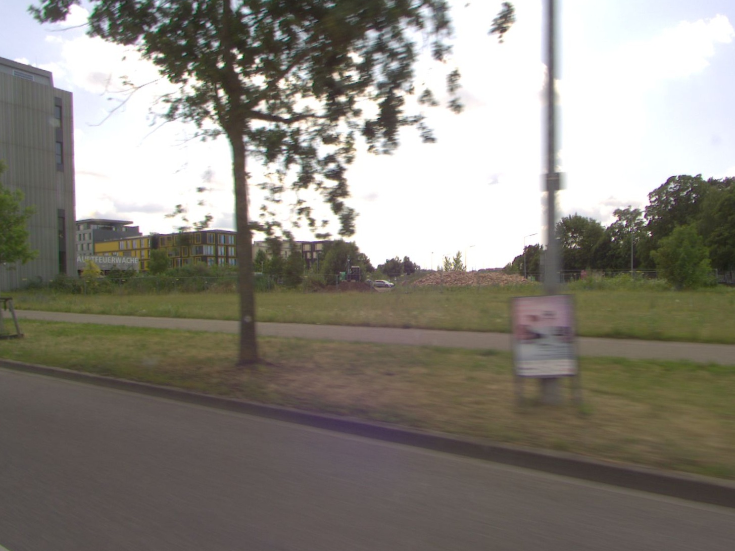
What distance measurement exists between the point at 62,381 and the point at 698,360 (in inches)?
409

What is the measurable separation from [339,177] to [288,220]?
67.5 inches

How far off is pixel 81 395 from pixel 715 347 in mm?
11114

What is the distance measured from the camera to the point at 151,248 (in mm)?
69423

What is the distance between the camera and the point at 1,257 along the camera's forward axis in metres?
14.1

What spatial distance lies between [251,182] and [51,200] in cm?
6273

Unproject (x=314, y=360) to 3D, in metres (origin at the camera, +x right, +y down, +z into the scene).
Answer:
(-0.97, 1.51, 9.22)

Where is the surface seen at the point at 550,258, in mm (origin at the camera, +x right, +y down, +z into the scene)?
(2051, -181, 5433)

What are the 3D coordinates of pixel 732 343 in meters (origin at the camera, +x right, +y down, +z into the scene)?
(7.47, 1.34, 9.65)

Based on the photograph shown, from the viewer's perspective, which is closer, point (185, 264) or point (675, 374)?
point (675, 374)

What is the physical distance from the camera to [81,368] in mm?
8929

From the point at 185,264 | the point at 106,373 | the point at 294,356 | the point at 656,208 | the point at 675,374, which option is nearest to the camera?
the point at 675,374

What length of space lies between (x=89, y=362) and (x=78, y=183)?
6259 centimetres

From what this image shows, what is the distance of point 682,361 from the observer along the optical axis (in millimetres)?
7558

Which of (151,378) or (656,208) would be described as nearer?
(151,378)

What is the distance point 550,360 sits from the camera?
5.38m

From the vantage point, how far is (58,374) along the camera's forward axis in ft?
29.6

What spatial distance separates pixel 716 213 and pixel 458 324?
6136 cm

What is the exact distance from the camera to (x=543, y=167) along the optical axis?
549 centimetres

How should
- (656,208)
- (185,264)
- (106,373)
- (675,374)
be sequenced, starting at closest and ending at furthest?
1. (675,374)
2. (106,373)
3. (185,264)
4. (656,208)

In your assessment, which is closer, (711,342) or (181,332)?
(711,342)

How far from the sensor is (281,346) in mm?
11091

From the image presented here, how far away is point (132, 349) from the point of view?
11.5 m
